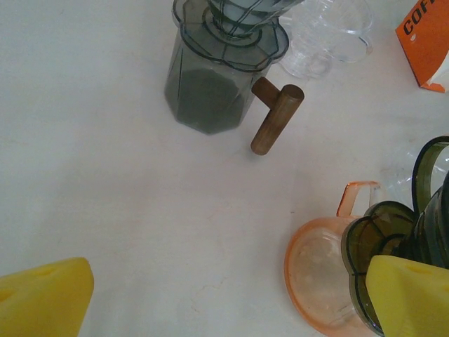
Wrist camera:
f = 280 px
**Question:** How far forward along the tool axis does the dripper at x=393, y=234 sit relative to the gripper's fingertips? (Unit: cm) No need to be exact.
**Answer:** Along the tool axis, the dripper at x=393, y=234 sits beyond the tool tip by 8 centimeters.

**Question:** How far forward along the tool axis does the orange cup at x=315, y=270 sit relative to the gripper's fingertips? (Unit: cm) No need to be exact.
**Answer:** Along the tool axis, the orange cup at x=315, y=270 sits beyond the tool tip by 12 centimeters.

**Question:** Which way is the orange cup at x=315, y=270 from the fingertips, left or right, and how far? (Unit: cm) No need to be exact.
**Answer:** In the left-right direction, the orange cup at x=315, y=270 is displaced from the claw by 8 centimeters right.

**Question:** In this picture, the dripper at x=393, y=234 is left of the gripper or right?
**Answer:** Compared with the jaws, the dripper at x=393, y=234 is off to the right.

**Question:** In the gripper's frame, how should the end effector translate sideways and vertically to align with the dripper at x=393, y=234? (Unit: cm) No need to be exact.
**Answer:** The alignment correction needed for the dripper at x=393, y=234 in gripper coordinates is 12 centimeters right and 5 centimeters down.

